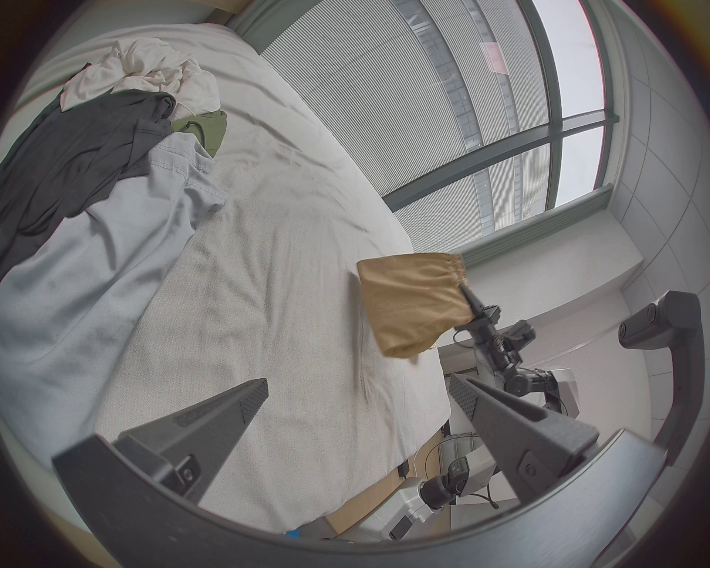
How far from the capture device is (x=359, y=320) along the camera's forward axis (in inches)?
18.25

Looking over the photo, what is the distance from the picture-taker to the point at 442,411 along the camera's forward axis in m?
0.825

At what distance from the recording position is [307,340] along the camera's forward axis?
309mm

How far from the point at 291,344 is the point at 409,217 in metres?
1.540

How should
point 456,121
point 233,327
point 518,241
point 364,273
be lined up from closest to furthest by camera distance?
point 233,327
point 364,273
point 456,121
point 518,241

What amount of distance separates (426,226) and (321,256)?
1.470 meters

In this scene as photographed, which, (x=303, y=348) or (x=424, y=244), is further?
(x=424, y=244)

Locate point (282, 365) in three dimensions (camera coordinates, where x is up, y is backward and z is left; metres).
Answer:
(-0.117, -0.252, 0.103)

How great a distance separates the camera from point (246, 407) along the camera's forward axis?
71 millimetres

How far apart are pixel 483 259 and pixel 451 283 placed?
1916 mm

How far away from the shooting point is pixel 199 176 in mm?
207

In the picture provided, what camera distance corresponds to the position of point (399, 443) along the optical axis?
16.12 inches

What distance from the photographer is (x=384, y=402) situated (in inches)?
16.36

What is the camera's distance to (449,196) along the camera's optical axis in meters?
1.363

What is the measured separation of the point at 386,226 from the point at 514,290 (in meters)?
1.608

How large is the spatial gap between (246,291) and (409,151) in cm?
141.1

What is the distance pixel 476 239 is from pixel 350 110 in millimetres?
1641

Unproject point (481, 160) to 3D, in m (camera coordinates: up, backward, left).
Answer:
(0.899, -1.081, -0.928)

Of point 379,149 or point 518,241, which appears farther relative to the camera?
point 518,241

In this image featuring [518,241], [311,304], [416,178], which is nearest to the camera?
[311,304]

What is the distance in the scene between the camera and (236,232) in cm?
25.8

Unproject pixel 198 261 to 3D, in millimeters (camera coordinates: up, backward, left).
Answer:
(27, -196, 193)

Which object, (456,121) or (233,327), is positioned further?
(456,121)
